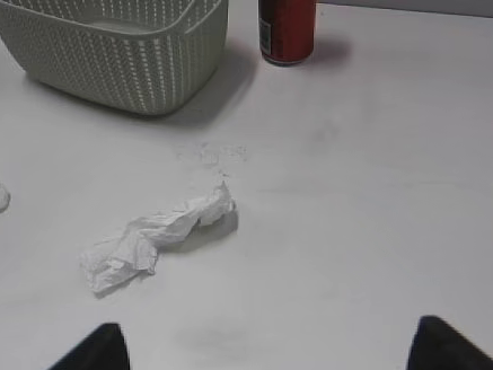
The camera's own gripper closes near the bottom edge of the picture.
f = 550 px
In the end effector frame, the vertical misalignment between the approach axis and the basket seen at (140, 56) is 3.0 centimeters up.
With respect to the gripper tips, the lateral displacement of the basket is 9.6 centimeters to the left.
